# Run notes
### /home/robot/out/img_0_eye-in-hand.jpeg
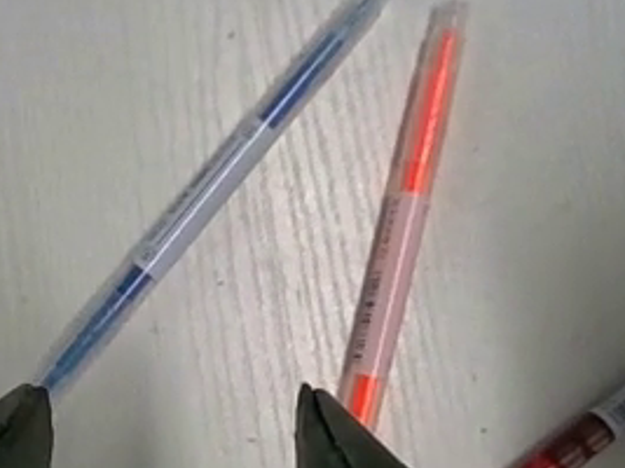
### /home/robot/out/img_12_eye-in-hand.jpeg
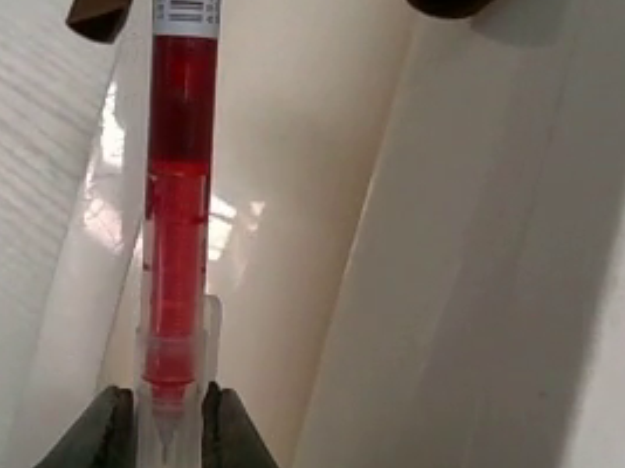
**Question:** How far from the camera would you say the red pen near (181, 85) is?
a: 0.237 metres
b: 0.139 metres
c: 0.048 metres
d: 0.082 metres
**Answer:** b

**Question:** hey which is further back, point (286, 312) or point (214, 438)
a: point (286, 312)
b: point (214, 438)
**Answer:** a

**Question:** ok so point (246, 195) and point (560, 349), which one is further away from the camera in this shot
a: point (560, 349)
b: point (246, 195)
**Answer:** b

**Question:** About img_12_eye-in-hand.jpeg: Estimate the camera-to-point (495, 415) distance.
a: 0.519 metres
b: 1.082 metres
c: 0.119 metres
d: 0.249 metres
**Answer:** c

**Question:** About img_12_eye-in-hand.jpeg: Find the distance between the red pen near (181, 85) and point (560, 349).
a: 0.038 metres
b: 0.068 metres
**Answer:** b

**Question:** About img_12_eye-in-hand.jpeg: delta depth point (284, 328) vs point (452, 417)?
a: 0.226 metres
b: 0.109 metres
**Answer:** b

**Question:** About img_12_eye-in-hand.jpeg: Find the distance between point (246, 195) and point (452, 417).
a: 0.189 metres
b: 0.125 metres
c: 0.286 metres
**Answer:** b

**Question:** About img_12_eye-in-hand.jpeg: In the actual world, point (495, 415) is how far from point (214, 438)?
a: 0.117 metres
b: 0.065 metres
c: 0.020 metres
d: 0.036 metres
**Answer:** d

